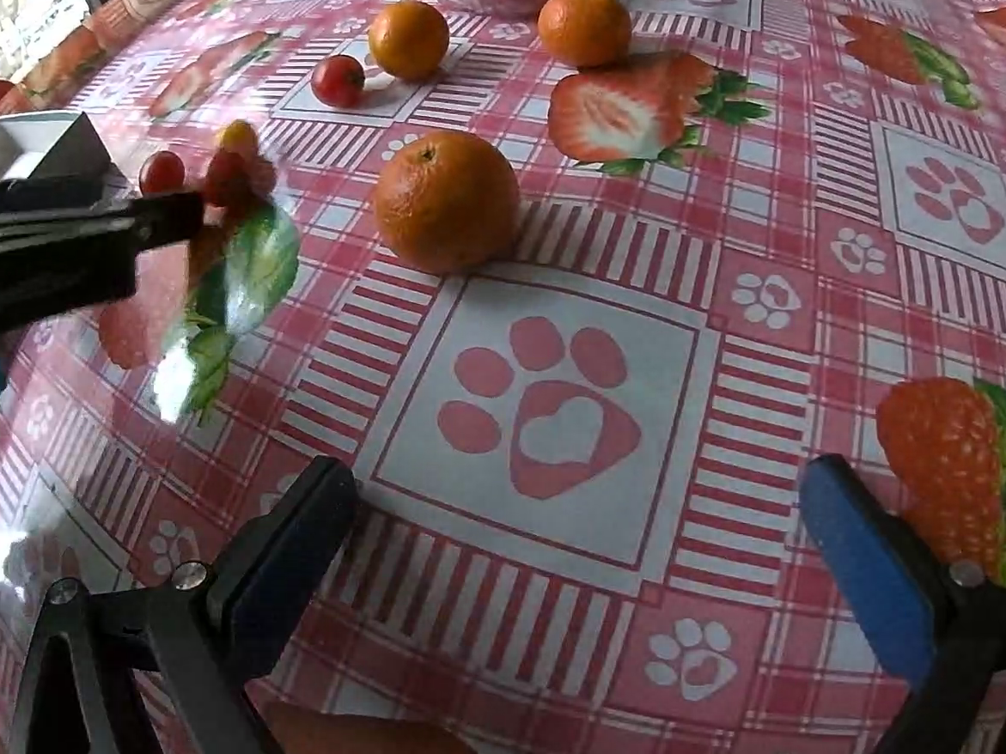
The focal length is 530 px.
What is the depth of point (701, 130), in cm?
18.0
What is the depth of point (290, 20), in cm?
25.8
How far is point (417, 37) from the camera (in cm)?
18.4
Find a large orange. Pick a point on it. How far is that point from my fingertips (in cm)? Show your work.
Where the fingertips would meet: at (580, 457), depth ≈ 12.9 cm
Large orange: at (448, 203), depth ≈ 12.4 cm
Ahead = object depth − fingertip depth = 12.4 − 12.9 = -0.5 cm
Right of the fingertips ≈ -3.2 cm
Down from the fingertips ≈ -6.3 cm
Straight-line distance = √(ahead² + right² + down²) = √((-0.5)² + (-3.2)² + (-6.3)²) = 7.1 cm
